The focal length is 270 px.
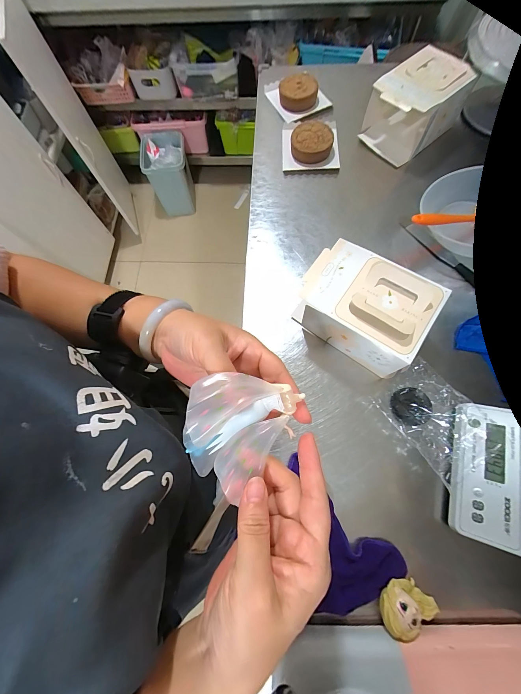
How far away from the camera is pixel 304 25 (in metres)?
1.06

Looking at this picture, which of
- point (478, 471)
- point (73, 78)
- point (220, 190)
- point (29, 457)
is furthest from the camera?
point (220, 190)

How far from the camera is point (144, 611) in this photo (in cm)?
15.3

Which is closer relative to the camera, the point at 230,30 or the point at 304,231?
the point at 304,231

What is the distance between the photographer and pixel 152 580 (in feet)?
0.55

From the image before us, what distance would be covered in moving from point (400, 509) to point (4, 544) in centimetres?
47.8

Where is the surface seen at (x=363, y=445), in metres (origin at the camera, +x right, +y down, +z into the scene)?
(0.170, 0.163, 0.446)

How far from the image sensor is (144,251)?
64.97 inches

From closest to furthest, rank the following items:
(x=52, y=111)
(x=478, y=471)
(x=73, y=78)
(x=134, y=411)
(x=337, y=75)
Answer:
(x=134, y=411) → (x=478, y=471) → (x=337, y=75) → (x=52, y=111) → (x=73, y=78)

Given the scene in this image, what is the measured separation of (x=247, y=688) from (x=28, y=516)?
14.3 centimetres

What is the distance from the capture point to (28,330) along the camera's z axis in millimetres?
185

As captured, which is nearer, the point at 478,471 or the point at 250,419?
the point at 250,419

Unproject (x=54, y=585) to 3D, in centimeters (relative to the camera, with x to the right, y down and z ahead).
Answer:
(-9.9, 11.5, 13.0)

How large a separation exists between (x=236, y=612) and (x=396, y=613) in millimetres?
345

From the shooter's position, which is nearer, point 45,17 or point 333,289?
point 333,289

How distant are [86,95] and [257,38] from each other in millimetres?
874

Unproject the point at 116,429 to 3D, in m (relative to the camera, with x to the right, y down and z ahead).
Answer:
(-0.098, 0.056, 0.183)

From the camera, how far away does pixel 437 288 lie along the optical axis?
402mm

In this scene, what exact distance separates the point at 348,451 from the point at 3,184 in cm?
164.7

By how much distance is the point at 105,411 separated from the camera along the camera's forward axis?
180mm

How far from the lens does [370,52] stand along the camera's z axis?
1.01 m

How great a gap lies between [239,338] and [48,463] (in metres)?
0.14

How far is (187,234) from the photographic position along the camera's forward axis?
166.4 cm
